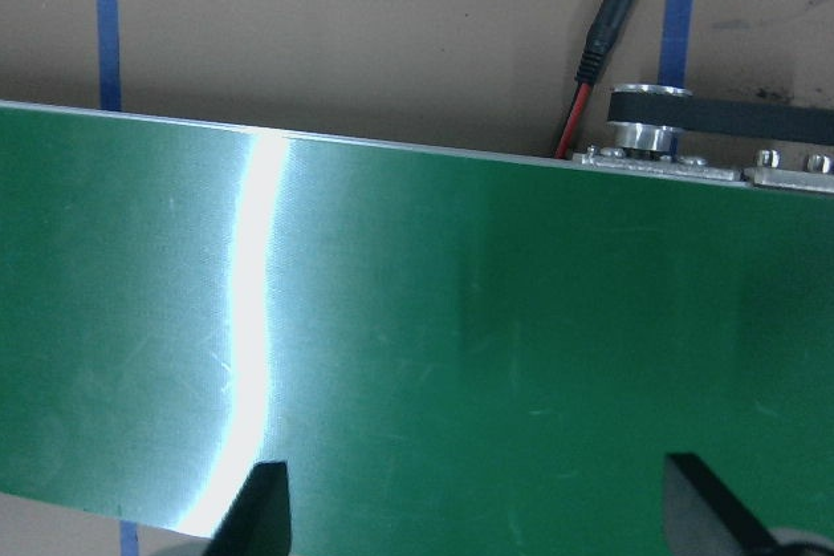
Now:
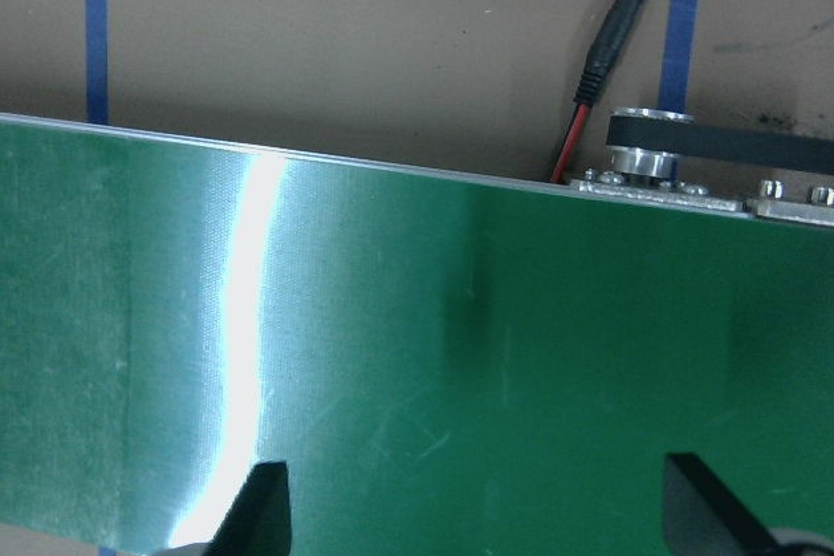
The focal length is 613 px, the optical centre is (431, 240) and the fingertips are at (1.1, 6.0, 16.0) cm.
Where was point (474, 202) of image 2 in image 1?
[478, 178]
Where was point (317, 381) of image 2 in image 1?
[326, 371]
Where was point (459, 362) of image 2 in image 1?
[469, 346]
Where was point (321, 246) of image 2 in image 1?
[327, 227]
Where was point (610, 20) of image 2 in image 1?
[609, 0]
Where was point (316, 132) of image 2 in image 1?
[322, 116]
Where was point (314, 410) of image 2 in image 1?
[323, 402]
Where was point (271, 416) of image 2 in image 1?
[278, 407]
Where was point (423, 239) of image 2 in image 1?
[429, 218]
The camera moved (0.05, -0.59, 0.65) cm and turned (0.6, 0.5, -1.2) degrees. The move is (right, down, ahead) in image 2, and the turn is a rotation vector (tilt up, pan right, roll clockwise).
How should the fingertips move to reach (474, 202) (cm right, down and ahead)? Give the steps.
Same point in image 1: (478, 178)
Lens distortion: small
Corrected for the turn = (478, 178) rotated by (-0.6, -0.5, 1.2) degrees = (474, 185)
Parallax in y = 185 - 202 = -17 px
Pixels from centre = 185 - 240 = -55 px
Depth = (focal length * move down - pixels from centre * move ahead) / parallax = (613 * (-0.59) - (-55) * 0.65) / (-17) = (-361.67 - (-35.75)) / (-17) = -325.92 / (-17) = 19.2 cm
Right of the camera = (x - centre x) * depth / focal length = (474 - 431) * 19.2 / 613 = 1.3 cm
Down from the camera = (y - centre y) * depth / focal length = (202 - 240) * 19.2 / 613 = -1.2 cm
From the fingertips = (right, down, depth) - fingertips = (1.3, -1.2, 19.2) - (1.1, 6.0, 16.0) = (0.2, -7.2, 3.2) cm
Between the fingers? no
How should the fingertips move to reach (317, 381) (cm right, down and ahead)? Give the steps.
Same point in image 1: (326, 371)
Lens distortion: small
Corrected for the turn = (326, 371) rotated by (-0.6, -0.5, 1.2) degrees = (317, 376)
Parallax in y = 376 - 381 = -5 px, too small to triangulate
Estimated depth: about 20.6 cm
Right of the camera = (x - centre x) * depth / focal length = (317 - 431) * 20.6 / 613 = -3.8 cm
Down from the camera = (y - centre y) * depth / focal length = (381 - 240) * 20.6 / 613 = 4.7 cm
From the fingertips = (right, down, depth) - fingertips = (-3.8, 4.7, 20.6) - (1.1, 6.0, 16.0) = (-4.9, -1.3, 4.6) cm
Between the fingers? no
